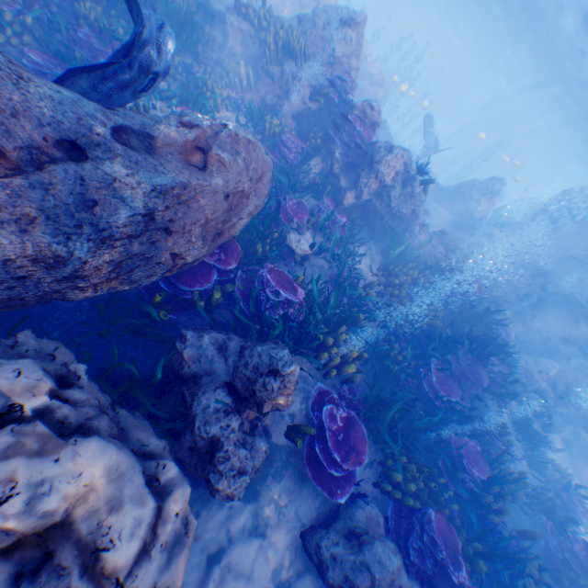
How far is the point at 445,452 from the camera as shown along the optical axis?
7418mm

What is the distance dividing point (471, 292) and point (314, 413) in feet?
23.3

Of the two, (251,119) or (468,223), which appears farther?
(468,223)

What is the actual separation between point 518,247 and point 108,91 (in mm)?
22153

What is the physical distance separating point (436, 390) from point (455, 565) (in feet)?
11.6

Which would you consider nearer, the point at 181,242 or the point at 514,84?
the point at 181,242

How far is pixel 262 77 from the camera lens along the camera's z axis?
32.1ft

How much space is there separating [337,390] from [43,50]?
9811 mm

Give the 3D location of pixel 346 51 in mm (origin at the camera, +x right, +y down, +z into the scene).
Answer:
(1845, -8453, 10266)

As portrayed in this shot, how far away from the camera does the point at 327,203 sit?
27.2ft

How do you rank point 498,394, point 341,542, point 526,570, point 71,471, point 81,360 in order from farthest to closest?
point 498,394, point 526,570, point 341,542, point 81,360, point 71,471

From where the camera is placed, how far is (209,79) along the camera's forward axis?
9641 mm

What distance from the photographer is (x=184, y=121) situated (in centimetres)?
463

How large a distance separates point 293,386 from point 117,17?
10.0 meters

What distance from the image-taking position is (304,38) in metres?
10.2

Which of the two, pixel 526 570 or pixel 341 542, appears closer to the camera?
pixel 341 542

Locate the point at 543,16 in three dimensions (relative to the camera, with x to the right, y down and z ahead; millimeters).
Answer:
(17075, -18962, 20125)

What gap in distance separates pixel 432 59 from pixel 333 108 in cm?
9332

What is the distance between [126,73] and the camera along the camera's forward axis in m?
4.39

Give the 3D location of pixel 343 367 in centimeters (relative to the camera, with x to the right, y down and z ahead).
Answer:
(104, 157, 624)

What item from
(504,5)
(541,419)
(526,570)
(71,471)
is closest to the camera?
(71,471)

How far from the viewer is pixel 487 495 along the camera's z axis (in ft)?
23.5

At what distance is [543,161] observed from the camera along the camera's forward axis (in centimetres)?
5112
